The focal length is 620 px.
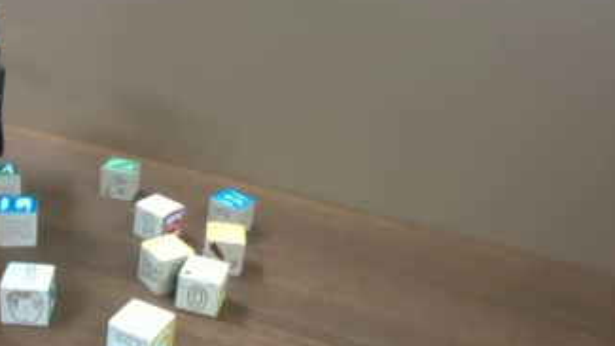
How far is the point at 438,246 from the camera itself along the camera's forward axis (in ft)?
1.940

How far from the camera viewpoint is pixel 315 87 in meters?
0.606

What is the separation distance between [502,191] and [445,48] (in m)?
0.148

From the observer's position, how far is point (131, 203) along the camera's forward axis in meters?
0.552

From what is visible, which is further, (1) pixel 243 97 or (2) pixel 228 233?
(1) pixel 243 97

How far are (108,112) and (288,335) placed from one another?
36.0cm

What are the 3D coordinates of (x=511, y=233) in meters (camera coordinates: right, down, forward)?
(0.197, 0.060, 0.619)

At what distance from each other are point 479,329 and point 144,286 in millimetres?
253

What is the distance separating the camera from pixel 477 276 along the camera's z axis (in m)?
0.550

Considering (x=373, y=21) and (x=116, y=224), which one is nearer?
(x=116, y=224)

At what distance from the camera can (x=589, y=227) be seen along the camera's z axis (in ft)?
1.978

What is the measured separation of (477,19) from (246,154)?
0.253 metres

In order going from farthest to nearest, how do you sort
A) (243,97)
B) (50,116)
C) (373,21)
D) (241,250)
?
(50,116) > (243,97) > (373,21) > (241,250)

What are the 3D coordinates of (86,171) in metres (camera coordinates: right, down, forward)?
(-0.221, -0.002, 0.594)

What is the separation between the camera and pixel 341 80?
23.58 inches

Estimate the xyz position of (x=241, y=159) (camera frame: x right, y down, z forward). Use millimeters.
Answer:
(-71, -14, 646)

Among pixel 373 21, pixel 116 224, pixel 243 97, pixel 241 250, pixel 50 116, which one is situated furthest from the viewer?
pixel 50 116

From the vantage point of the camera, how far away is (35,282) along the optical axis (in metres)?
0.366

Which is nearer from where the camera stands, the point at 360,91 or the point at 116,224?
the point at 116,224

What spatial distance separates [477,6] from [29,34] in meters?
0.453

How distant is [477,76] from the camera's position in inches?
22.69

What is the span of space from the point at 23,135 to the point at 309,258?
360 millimetres

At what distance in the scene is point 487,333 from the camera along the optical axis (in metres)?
0.469
